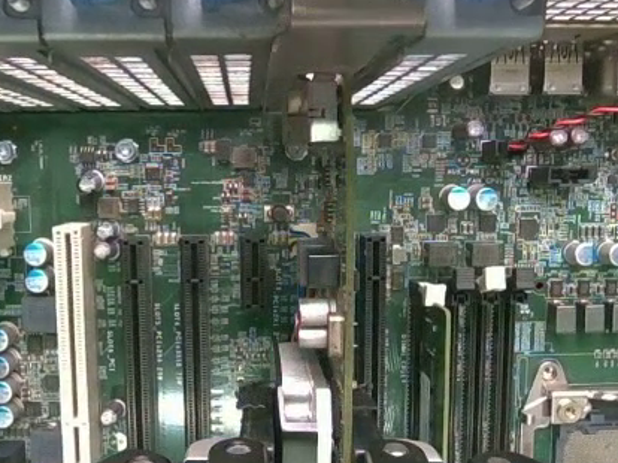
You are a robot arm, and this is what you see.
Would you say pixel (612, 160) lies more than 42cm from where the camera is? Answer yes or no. No
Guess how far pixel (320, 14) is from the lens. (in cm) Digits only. 9.2
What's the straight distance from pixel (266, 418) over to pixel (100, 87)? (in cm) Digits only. 9.0
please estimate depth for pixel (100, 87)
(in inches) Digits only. 5.7
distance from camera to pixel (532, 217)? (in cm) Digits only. 21.5
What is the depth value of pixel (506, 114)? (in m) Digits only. 0.210
